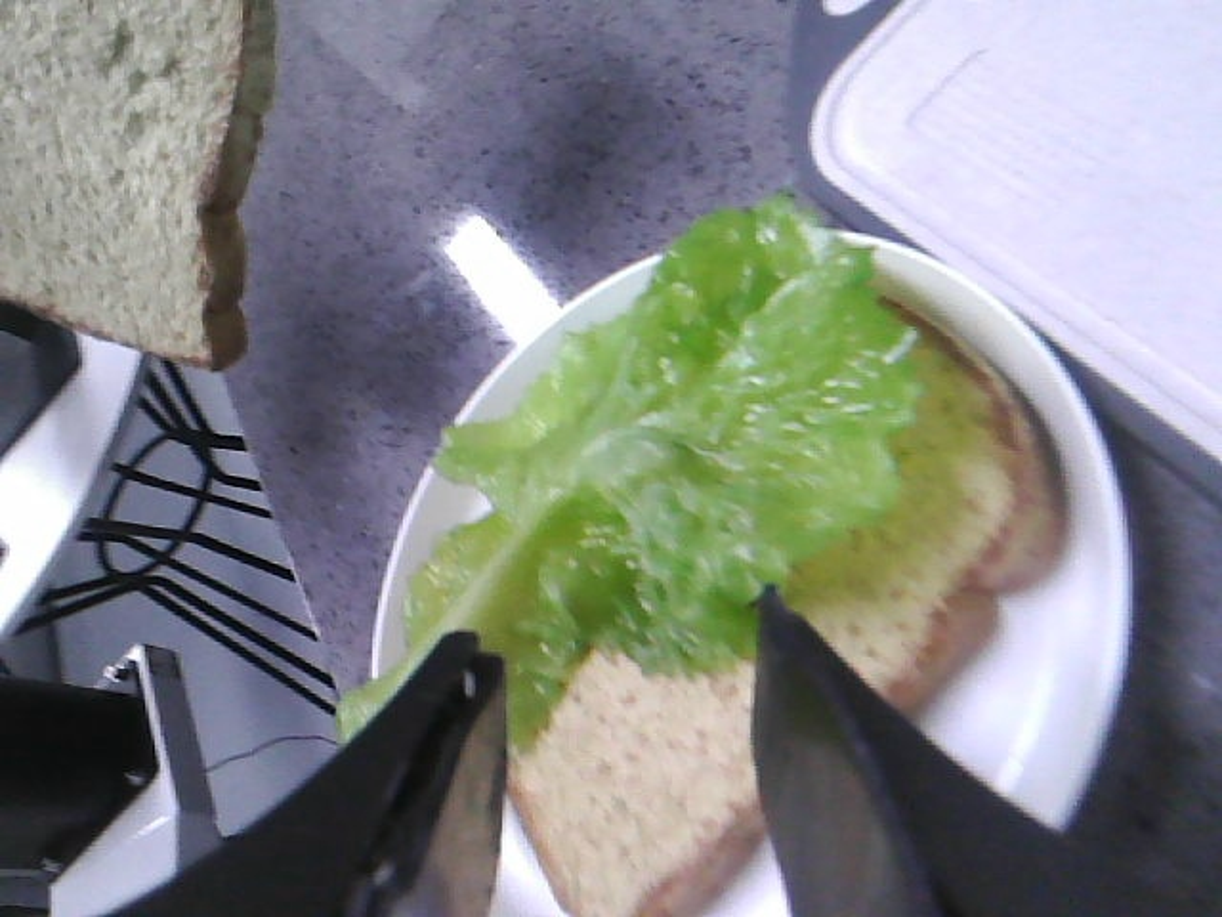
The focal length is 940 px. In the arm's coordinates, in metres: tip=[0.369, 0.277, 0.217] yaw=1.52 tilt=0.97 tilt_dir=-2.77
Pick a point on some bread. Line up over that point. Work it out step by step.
Bread: at (134, 104)
Where the gripper would land: (880, 788)
Gap right in the picture ~ -0.117 m
Gap up in the picture ~ 0.151 m
Picture right, in the arm's axes = (cos(yaw), sin(yaw)) = (cos(1.52), sin(1.52)) = (0.051, 0.999)
Picture up, in the arm's axes = (-sin(yaw), cos(yaw)) = (-0.999, 0.051)
Move = gap right * picture right + gap up * picture up = -0.117 * (0.051, 0.999) + 0.151 * (-0.999, 0.051) = (-0.157, -0.109) m
New position = tip + move = (0.369, 0.277) + (-0.157, -0.109) = (0.212, 0.168) m
Length of the move = sqrt((-0.157)**2 + (-0.109)**2) = 0.191 m
Lined up to begin with (within 0.02 m)? 0.191 >= 0.02, so no
